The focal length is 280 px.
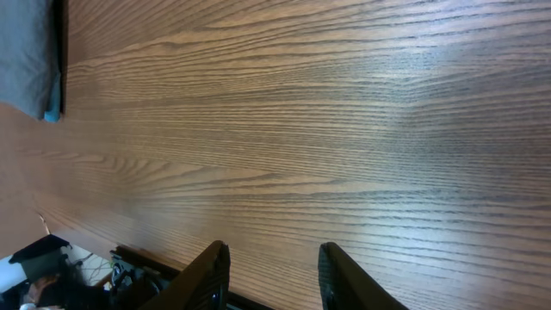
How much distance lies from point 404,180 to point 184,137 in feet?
0.884

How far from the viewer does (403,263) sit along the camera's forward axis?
0.263 meters

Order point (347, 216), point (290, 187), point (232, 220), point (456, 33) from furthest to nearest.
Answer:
1. point (232, 220)
2. point (290, 187)
3. point (347, 216)
4. point (456, 33)

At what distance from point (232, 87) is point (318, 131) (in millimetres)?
108

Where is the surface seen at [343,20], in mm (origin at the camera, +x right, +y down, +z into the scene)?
(57, -109, 227)

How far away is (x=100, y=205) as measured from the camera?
1.899 ft

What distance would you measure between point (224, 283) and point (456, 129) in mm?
203

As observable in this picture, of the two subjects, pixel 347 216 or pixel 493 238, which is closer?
pixel 493 238

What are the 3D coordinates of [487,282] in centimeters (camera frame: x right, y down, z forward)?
(17.8, 10.6, 22.9)

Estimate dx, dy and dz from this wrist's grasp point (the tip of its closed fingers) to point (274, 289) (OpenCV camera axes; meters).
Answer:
(0.002, 0.146, 0.276)

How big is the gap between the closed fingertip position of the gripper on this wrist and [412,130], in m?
0.180

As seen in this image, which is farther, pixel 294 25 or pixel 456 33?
pixel 294 25

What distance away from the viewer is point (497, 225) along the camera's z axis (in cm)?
21.4

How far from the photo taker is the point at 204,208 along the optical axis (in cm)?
39.6

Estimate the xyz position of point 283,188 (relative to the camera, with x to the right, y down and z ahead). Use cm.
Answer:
(1.2, 3.8, 31.1)

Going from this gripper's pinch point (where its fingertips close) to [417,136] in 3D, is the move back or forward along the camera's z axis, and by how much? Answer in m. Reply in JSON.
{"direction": "forward", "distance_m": 0.129}

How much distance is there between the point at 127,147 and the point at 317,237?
33.6 centimetres

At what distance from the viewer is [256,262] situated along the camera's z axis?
0.373 m

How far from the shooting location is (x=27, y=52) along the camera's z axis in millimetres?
451

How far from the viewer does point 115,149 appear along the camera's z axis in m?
0.476

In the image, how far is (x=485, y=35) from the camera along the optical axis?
0.184 meters

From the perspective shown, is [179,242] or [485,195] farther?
[179,242]

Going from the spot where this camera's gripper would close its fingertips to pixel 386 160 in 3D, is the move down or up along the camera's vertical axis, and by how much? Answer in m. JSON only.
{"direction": "up", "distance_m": 0.029}

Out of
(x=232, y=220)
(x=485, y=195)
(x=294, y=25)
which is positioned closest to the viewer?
(x=485, y=195)

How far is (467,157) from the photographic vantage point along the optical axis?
0.210 metres

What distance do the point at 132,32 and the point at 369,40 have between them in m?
0.306

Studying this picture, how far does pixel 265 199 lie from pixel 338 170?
10.1 centimetres
